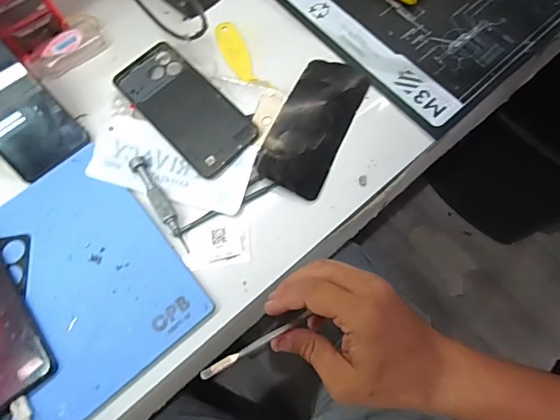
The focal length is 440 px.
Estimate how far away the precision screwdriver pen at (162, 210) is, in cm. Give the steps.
Opposite edges: (135, 157), (189, 252)
Actual size parallel to the image plane ≈ 10.7 cm
Size in pixels = √((189 - 135)² + (252 - 157)²) = 109 px
Depth = focal length · actual size / size in pixels = 440 · 10.7 / 109 = 43.2 cm
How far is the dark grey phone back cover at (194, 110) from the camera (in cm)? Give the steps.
Opposite edges: (137, 57), (236, 158)
Actual size parallel to the image plane ≈ 15.3 cm
Size in pixels = √((236 - 137)² + (158 - 57)²) = 141 px
Depth = focal length · actual size / size in pixels = 440 · 15.3 / 141 = 47.7 cm
